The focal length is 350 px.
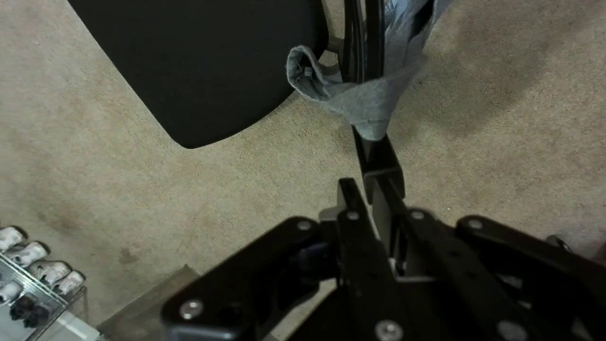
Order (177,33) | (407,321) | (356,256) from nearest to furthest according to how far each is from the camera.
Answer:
(407,321) → (356,256) → (177,33)

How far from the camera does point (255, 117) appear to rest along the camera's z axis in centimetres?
71.5

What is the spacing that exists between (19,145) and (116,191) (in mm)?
489

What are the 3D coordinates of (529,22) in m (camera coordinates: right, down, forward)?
(0.593, -0.396, 0.921)

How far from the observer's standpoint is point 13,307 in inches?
74.09

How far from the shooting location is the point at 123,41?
0.663 m

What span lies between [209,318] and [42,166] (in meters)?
1.968

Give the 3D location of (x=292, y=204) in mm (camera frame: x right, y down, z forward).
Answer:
(-51, 137, 1416)

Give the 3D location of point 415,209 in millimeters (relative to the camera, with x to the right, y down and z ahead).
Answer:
(42, 15, 132)

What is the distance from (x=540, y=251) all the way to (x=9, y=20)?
1.739 meters

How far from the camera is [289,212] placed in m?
1.445

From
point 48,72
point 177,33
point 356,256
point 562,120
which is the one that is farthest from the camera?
point 48,72

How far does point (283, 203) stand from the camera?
1.424m

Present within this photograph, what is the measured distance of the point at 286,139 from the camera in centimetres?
126.7

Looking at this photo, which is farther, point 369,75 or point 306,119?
point 306,119

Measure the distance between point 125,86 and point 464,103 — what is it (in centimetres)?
119.7

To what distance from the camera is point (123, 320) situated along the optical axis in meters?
1.557

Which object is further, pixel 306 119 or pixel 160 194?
pixel 160 194

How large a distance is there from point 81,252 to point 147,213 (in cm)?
62.3

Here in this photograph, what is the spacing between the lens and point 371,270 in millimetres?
91

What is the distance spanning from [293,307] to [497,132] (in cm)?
116.6

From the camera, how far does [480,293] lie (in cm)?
8.0

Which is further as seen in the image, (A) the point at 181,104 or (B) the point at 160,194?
(B) the point at 160,194
